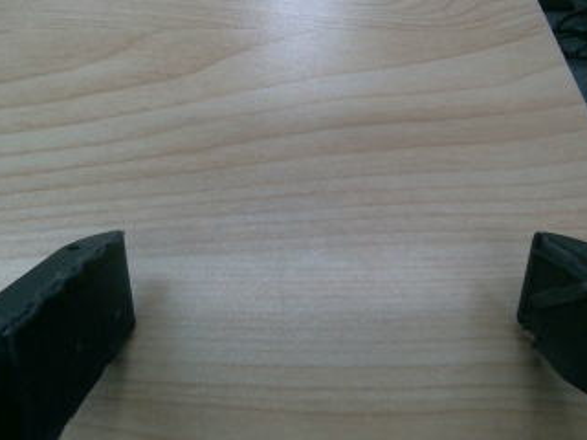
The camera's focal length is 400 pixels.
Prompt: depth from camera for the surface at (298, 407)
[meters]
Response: The depth is 0.089 m.

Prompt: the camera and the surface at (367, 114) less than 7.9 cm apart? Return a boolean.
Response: false

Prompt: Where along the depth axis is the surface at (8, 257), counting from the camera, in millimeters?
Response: Its depth is about 102 mm.

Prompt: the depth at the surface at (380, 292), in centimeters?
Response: Somewhere near 10.1 cm.

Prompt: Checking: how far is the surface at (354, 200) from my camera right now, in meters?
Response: The surface at (354, 200) sits about 0.113 m away.

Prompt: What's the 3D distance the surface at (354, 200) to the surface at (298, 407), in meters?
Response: Just about 0.055 m.

